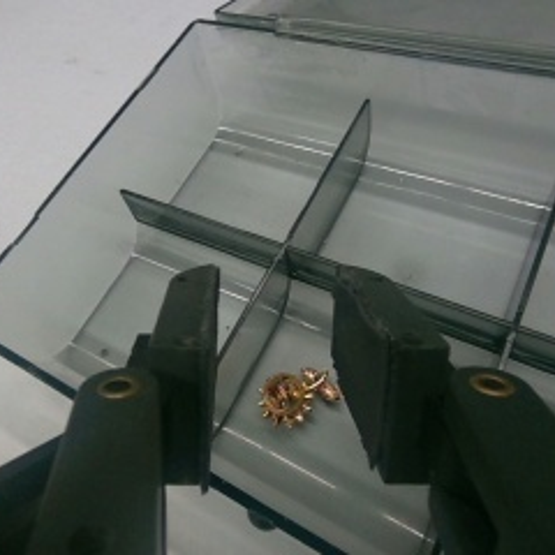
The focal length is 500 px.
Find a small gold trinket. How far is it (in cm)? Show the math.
Location: (297, 394)
Endpoints: (295, 372), (304, 422)
Size in pixels = sqrt((304 - 295)^2 + (422 - 372)^2) = 51 px
True size ≈ 1.3 cm
Distance = focal length * true size / size in pixels = 500 * 1.3 / 51 = 12.7 cm
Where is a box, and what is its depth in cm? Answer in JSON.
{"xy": [91, 278], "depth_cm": 16.4}
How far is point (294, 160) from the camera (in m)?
0.183
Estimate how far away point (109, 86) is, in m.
0.237
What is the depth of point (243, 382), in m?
0.143
